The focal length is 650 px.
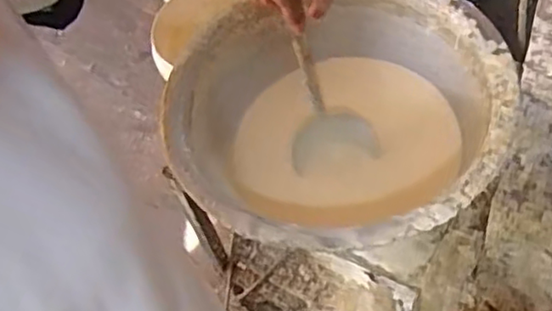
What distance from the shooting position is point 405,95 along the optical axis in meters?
0.887

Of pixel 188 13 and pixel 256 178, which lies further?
pixel 188 13

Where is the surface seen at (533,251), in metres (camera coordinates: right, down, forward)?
(0.392, 0.146, 0.954)

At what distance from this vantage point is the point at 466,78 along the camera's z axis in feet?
2.736

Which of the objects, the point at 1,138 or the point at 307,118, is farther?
the point at 307,118

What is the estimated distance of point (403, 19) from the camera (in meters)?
0.887

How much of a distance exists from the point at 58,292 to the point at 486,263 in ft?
3.172

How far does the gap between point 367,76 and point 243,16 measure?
7.44 inches

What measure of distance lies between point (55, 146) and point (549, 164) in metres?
0.690

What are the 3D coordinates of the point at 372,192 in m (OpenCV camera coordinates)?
(0.125, 0.048, 0.837)

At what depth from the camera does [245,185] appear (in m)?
0.860

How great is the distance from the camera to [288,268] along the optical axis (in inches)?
44.49

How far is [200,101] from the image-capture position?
865mm

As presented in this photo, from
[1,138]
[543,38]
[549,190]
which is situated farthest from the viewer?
[549,190]

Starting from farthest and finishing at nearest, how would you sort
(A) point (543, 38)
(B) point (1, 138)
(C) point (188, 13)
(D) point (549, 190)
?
(C) point (188, 13) → (D) point (549, 190) → (A) point (543, 38) → (B) point (1, 138)

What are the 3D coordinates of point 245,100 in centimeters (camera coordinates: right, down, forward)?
(-4.0, -7.3, 88.1)

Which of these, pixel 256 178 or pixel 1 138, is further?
pixel 256 178

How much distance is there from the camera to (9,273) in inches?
9.14

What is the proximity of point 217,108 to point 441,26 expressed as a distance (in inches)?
12.41

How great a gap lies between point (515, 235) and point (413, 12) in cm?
37.2

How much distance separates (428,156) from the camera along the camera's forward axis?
0.819m

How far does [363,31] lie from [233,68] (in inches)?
7.73

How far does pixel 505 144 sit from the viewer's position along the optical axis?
0.693 metres
